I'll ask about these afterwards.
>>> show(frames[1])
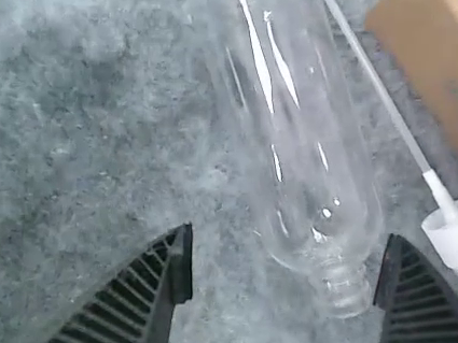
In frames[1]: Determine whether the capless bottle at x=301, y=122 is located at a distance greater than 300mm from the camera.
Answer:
no
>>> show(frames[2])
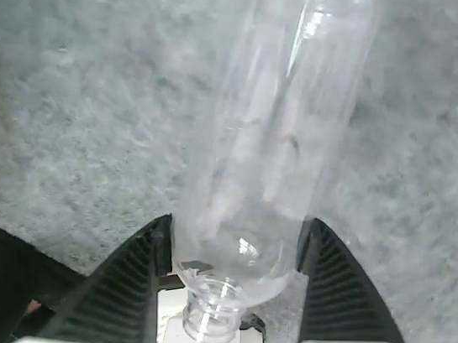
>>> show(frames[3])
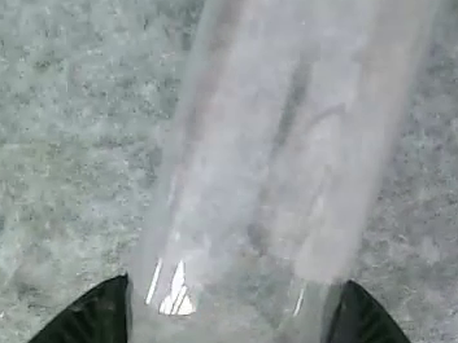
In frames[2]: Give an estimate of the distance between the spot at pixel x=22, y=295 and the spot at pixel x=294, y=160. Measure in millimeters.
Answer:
175
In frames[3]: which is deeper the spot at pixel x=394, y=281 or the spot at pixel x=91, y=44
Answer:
spot at pixel x=394, y=281
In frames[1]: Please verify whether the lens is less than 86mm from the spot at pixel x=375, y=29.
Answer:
no
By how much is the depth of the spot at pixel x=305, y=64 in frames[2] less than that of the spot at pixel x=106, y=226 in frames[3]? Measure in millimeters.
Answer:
50
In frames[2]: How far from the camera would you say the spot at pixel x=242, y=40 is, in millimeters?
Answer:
139
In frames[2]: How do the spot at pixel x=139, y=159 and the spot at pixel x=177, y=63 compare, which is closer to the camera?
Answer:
spot at pixel x=177, y=63
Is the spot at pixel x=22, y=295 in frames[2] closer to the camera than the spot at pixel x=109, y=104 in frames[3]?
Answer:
no
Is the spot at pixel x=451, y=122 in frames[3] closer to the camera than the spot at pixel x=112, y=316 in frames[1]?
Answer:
no
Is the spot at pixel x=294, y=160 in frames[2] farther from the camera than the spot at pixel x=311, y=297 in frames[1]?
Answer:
no
